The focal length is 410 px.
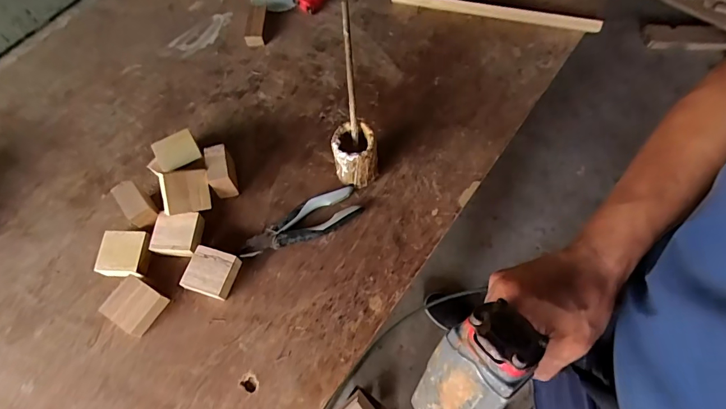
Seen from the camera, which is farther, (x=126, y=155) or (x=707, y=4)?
(x=707, y=4)

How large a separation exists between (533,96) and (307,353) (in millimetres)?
547

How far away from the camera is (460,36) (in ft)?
2.452

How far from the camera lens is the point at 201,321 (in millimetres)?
571

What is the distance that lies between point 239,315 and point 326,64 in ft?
1.485

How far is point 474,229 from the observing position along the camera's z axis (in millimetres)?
1333

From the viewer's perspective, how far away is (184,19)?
782 millimetres

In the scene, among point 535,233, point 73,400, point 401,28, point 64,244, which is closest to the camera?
point 73,400

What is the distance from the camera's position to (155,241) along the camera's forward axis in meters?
0.592

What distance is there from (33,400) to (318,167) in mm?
493

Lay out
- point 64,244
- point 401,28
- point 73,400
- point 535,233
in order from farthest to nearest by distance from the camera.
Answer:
1. point 535,233
2. point 401,28
3. point 64,244
4. point 73,400

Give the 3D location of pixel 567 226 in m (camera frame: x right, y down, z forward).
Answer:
(0.668, 0.071, 1.343)

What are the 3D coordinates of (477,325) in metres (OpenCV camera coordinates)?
(0.078, 0.082, 0.280)

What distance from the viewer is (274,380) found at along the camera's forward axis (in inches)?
21.28

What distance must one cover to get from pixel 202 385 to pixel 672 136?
1.930ft

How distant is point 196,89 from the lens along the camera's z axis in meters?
0.715

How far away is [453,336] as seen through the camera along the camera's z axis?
0.954ft

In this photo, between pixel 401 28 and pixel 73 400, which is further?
pixel 401 28

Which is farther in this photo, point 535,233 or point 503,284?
point 535,233

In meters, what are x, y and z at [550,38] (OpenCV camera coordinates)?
(0.337, -0.298, 0.739)

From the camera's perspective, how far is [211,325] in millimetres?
570

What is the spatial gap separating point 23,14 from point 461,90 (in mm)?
1773

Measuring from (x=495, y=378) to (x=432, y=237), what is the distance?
0.349 metres
